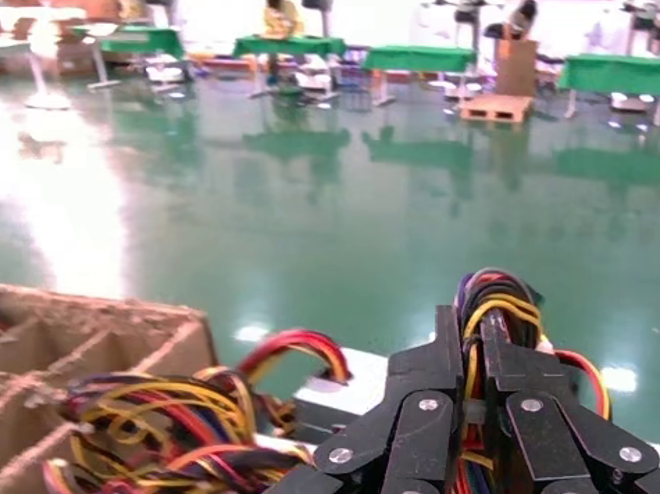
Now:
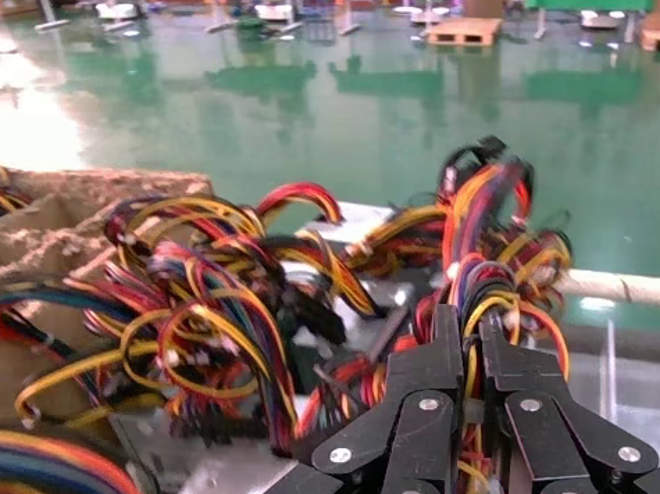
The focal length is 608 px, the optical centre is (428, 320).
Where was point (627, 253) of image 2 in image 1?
[651, 338]
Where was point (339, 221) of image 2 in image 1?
[345, 378]
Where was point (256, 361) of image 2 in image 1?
out of view
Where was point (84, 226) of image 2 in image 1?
[58, 368]
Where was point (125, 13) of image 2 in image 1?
[173, 76]
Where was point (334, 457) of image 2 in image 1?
on the gripper
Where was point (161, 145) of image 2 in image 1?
[192, 205]
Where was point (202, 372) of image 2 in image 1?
out of view
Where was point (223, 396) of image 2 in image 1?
out of view
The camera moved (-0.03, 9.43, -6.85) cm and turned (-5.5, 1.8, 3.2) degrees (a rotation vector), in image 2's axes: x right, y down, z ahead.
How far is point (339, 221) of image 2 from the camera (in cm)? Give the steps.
Match in image 1: (345, 378)
Lens distortion: small
With the camera's turn undone = (345, 378) rotated by (5.5, -1.8, -3.2) degrees = (328, 325)
Parallax in y = 325 - 221 = 104 px
Pixels from centre = 325 - 320 = 5 px
Depth = (focal length × move down - pixels from centre × move ahead) / parallax = (608 × 9.43 - 5 × (-6.85)) / 104 = (5733.44 - (-34.25)) / 104 = 5767.69 / 104 = 55.5 cm
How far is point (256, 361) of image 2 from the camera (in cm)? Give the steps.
Match in image 1: out of view, so can't triangulate
Estimated depth ≈ 29.2 cm
